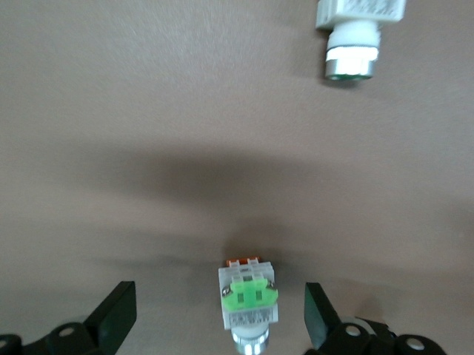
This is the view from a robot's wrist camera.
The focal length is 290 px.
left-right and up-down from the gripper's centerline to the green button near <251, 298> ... Right: 18 mm, down: 16 mm
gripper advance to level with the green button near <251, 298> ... 20 mm
